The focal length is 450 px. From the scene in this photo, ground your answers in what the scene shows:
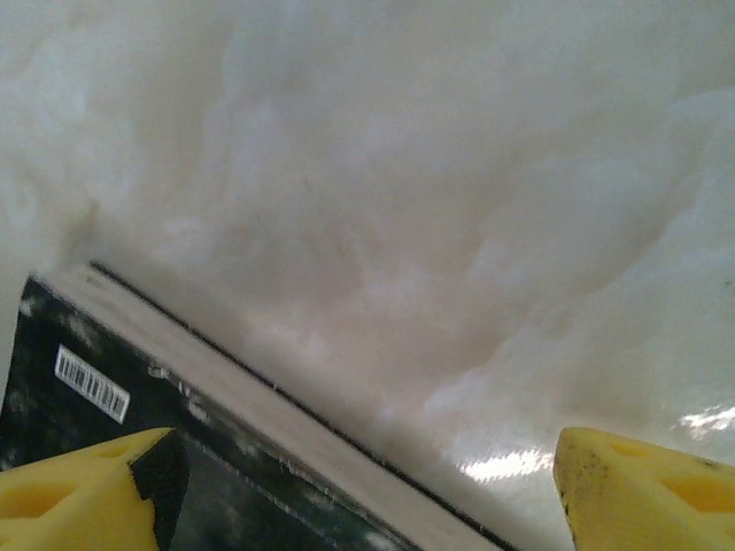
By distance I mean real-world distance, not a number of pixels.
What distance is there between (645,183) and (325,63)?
2.91 inches

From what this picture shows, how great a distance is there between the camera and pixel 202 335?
0.429 feet

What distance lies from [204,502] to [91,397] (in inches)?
1.71

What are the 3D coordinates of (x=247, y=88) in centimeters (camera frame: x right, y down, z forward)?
(-3.0, -4.7, 11.1)

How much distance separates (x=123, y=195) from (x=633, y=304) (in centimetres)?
13.4

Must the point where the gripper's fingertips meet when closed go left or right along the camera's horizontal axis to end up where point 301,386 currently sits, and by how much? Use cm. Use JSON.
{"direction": "left", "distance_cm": 1.9}

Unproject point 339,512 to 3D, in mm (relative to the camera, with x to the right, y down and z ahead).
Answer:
(-7, 55, 106)

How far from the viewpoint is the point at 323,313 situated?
0.117 m

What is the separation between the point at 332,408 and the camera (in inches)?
4.81

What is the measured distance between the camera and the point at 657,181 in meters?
0.089

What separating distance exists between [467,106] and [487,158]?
12 millimetres

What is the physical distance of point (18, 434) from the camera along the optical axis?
0.140 metres

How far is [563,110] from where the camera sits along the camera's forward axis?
92mm

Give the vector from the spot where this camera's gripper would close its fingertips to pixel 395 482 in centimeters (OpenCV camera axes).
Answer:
(0.7, 1.7, 2.4)

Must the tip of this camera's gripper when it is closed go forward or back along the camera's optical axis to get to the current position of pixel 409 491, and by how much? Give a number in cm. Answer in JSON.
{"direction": "forward", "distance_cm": 2.3}

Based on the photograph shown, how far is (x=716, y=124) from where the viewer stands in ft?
0.277

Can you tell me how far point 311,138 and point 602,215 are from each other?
67 mm

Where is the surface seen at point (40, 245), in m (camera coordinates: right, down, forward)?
(-0.105, -0.011, 0.143)

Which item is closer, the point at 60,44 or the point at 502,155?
the point at 502,155

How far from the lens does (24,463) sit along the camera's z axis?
0.143 meters

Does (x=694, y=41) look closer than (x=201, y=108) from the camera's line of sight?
Yes

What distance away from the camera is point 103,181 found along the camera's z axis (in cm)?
13.0

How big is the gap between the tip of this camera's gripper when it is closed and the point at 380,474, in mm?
29

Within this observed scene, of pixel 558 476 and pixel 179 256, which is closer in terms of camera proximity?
pixel 558 476

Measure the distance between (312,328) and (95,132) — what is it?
8.4 cm
